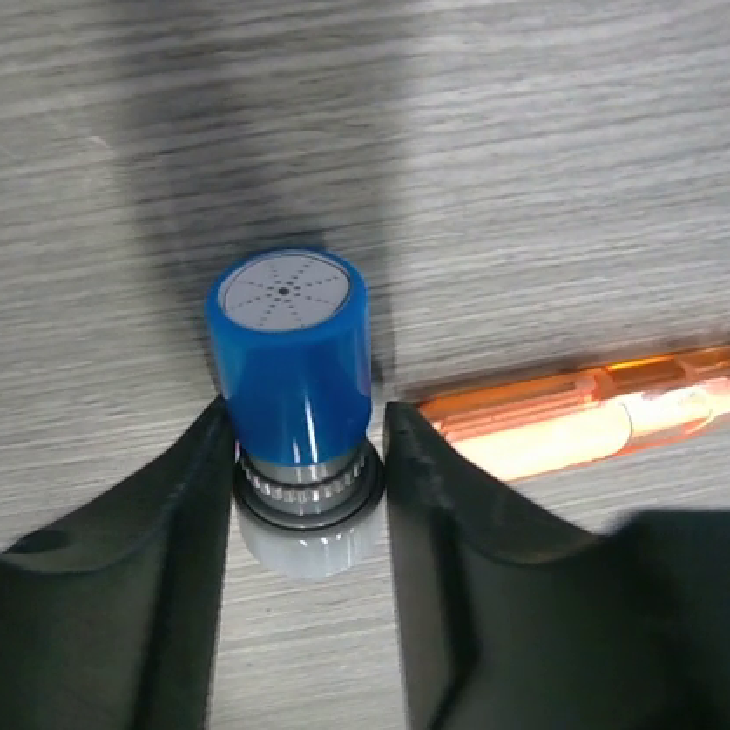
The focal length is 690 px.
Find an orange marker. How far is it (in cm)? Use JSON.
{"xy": [540, 425], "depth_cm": 15.2}
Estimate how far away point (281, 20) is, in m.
0.100
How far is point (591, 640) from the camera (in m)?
0.047
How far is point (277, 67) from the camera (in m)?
0.105
